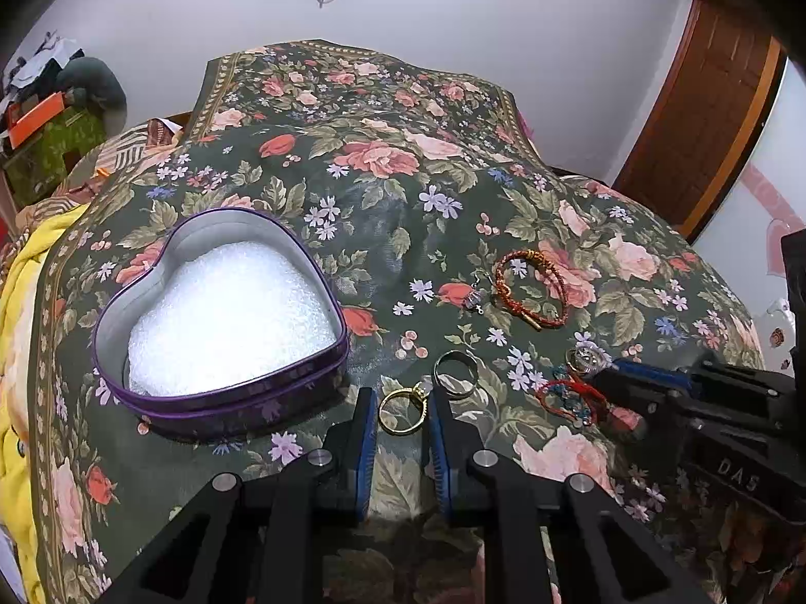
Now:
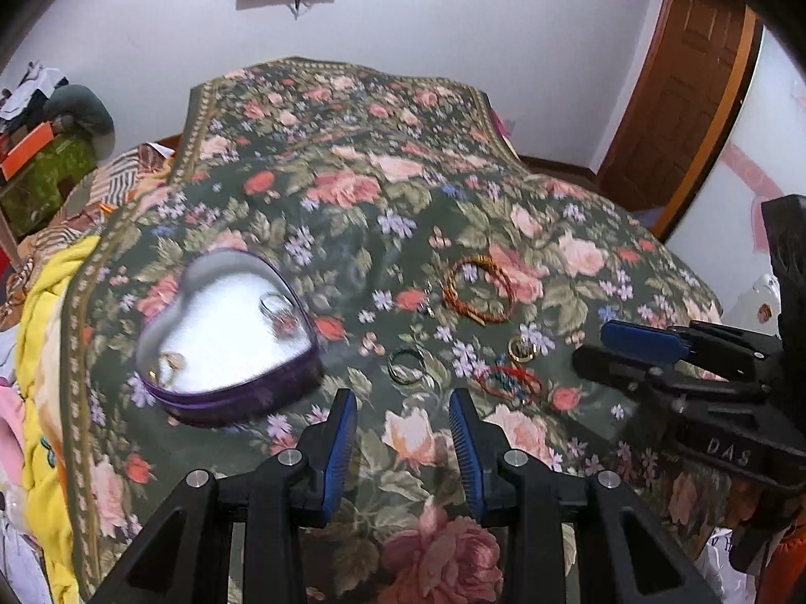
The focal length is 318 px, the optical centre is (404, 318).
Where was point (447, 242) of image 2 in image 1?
[496, 231]
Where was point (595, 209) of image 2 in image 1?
[640, 214]
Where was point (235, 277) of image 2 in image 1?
[239, 246]
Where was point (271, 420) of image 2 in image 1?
[275, 439]
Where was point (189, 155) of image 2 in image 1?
[200, 126]
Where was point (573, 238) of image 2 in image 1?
[623, 241]
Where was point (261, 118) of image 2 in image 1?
[280, 95]
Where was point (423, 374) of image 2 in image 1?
[474, 387]
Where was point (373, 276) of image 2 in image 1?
[410, 262]
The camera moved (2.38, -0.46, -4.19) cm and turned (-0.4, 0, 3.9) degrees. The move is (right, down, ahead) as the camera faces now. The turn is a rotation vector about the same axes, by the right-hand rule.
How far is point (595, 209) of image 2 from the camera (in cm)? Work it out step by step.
In image 1: (640, 214)
Lens distortion: too large to triangulate
Estimated depth ≈ 28.2 cm
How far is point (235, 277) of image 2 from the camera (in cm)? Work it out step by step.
In image 1: (239, 246)
Lens distortion: too large to triangulate
Estimated depth ≈ 17.6 cm
